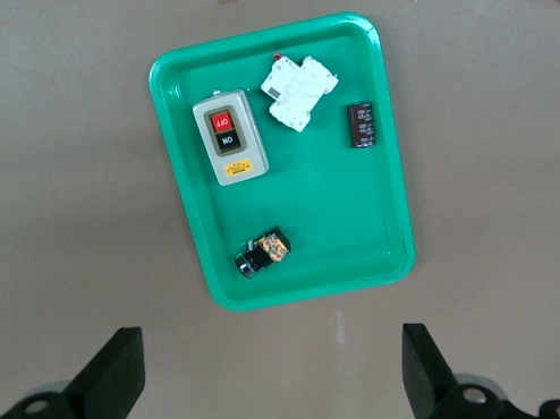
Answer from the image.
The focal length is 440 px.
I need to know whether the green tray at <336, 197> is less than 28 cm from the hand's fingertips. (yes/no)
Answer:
No
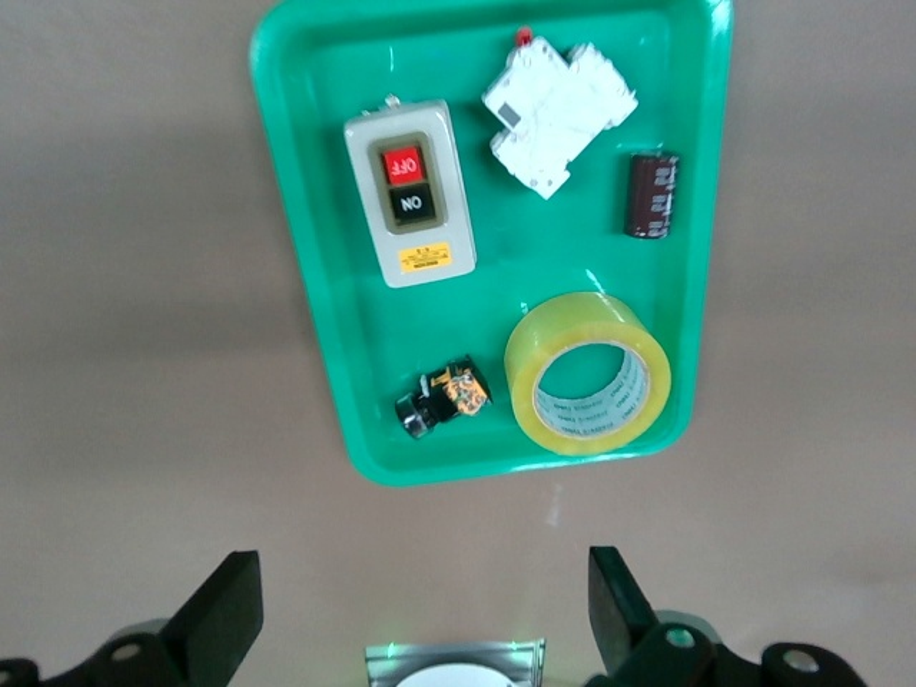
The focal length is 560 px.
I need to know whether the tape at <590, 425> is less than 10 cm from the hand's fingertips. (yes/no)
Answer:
No
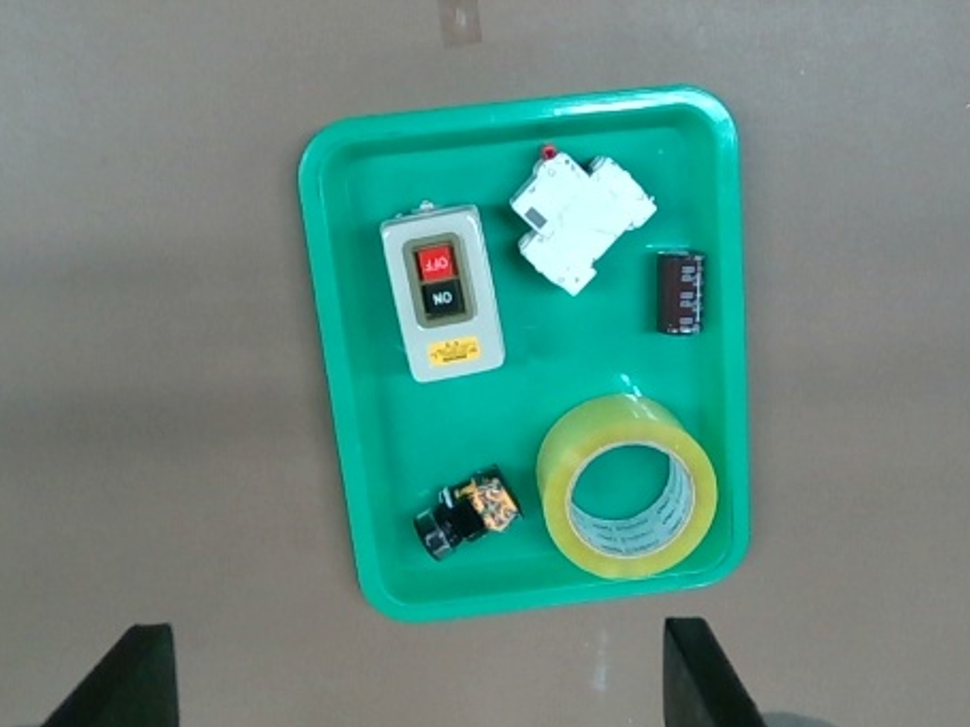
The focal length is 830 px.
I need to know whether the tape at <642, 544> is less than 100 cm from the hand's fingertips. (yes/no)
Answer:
Yes
